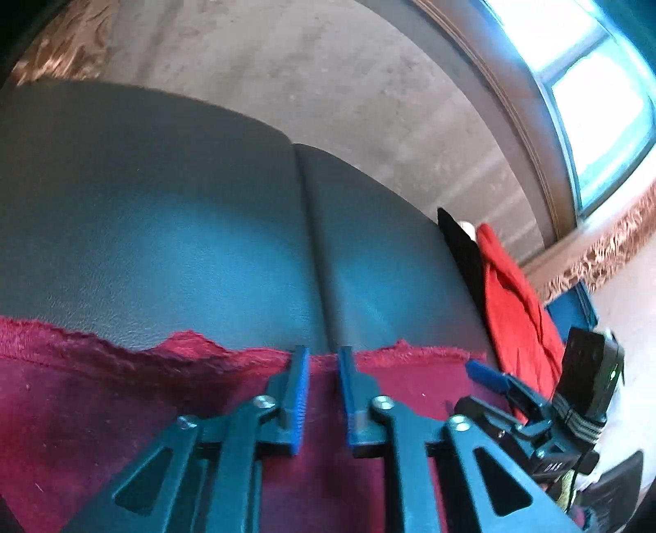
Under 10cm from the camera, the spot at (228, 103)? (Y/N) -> N
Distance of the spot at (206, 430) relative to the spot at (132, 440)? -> approximately 4.6cm
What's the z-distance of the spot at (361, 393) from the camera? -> approximately 8.6cm
